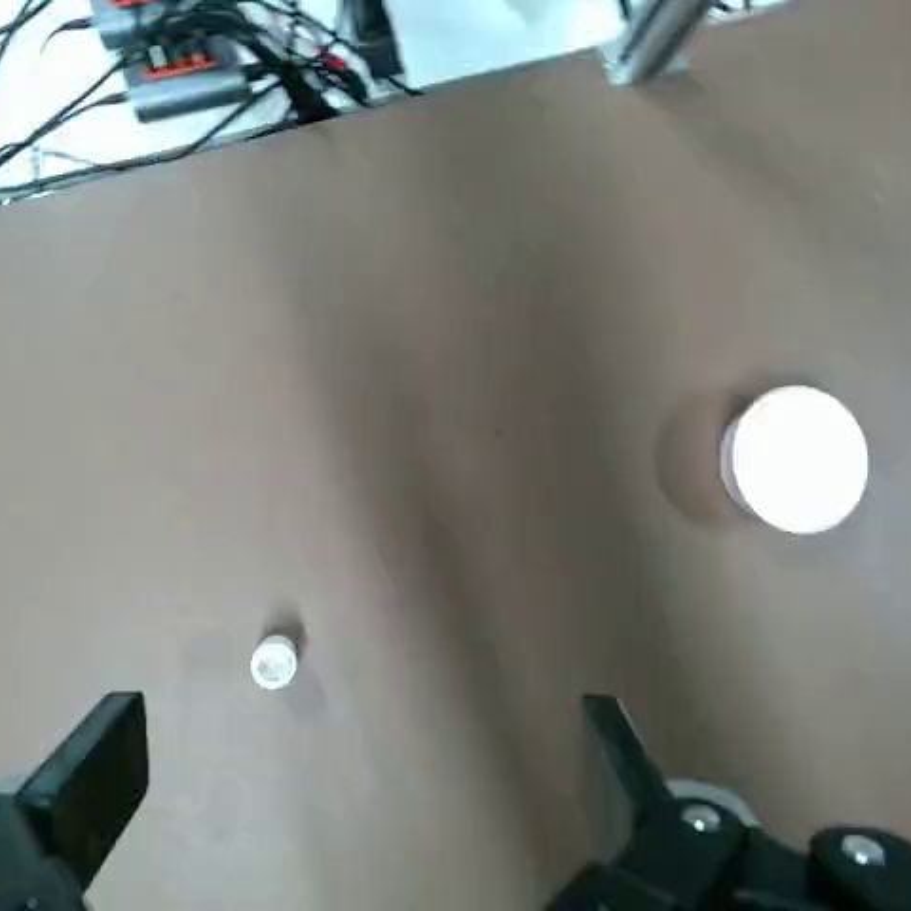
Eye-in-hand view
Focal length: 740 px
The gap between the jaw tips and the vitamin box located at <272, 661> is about 0.41 m.
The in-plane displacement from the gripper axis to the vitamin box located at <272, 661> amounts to 0.10 m to the left and 0.14 m down.
